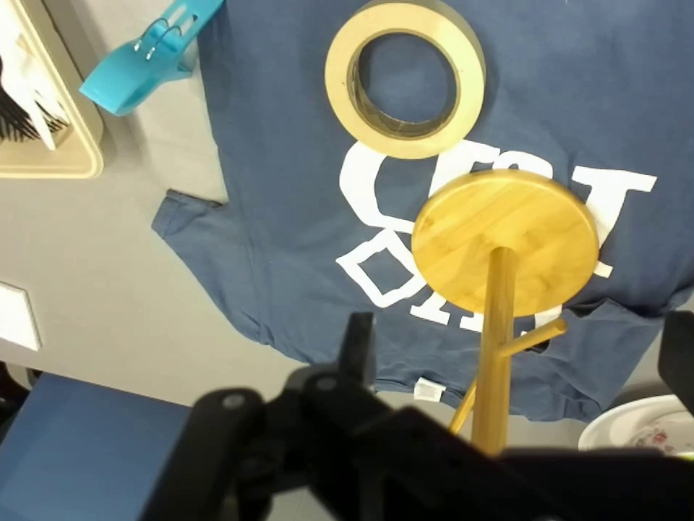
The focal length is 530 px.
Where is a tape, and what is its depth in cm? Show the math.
Pixel: (406, 140)
Endpoints: (325, 79), (484, 79)
Apparent size = 484 - 325 = 159 px
Actual size ≈ 11.3 cm
Distance from the camera = focal length × actual size / apparent size = 530 × 11.3 / 159 = 37.7 cm
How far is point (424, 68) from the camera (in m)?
0.38
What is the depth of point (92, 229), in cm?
56.8
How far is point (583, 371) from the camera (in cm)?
54.3
